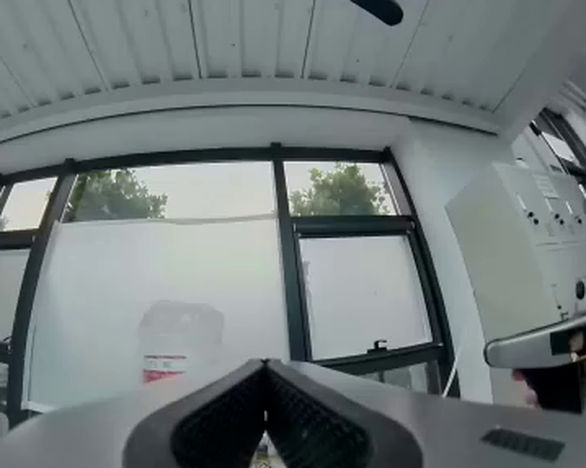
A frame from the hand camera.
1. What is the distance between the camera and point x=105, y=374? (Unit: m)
Roughly 0.96 m.
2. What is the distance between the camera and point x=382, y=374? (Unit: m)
Roughly 1.24 m.
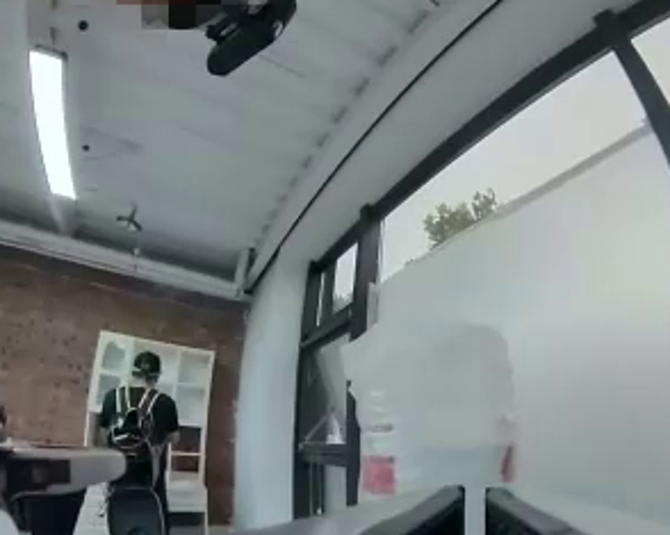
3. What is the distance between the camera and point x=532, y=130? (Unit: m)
Roughly 1.19 m.
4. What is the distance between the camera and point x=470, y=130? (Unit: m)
Roughly 1.52 m.
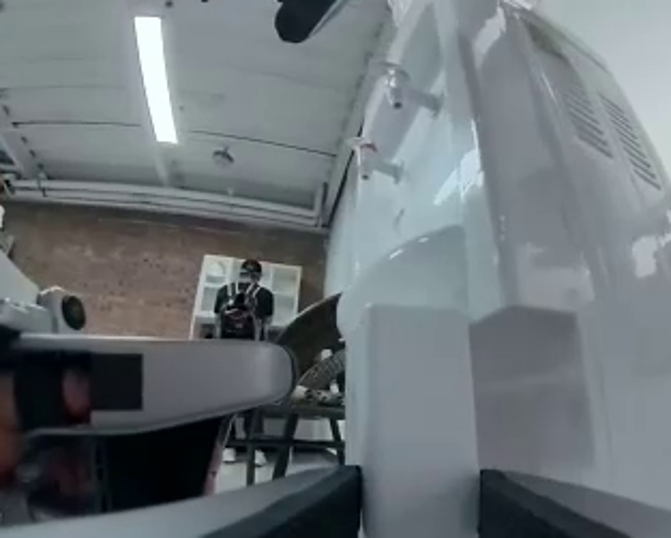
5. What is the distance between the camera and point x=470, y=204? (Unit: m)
Roughly 0.15 m.
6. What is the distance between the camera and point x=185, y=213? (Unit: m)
Roughly 3.70 m.
